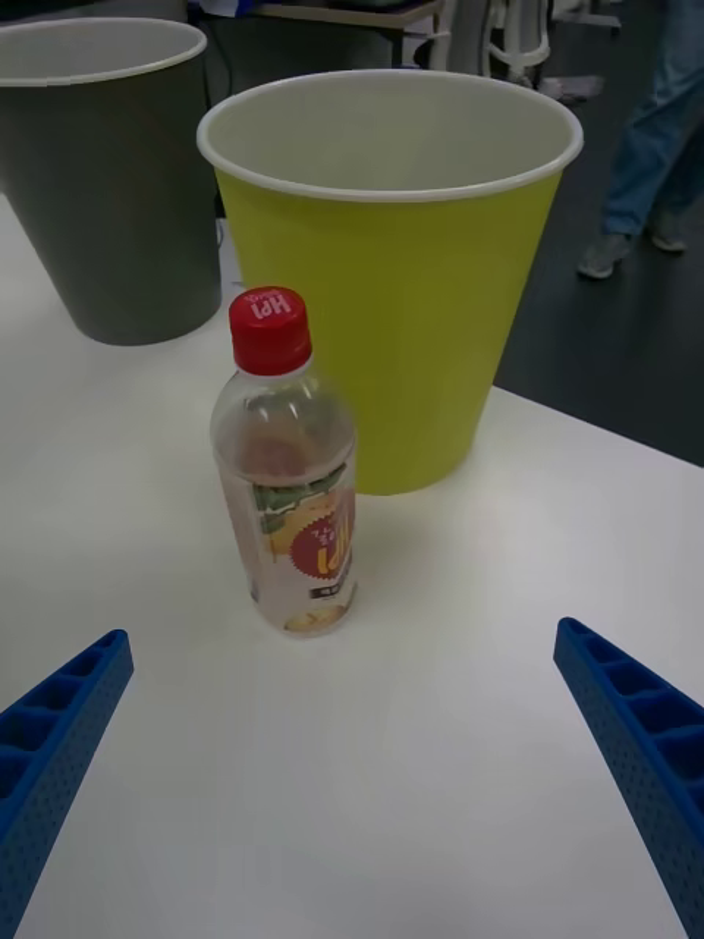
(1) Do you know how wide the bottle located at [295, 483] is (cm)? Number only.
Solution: 6.3
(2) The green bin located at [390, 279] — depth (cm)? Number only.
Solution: 28.5
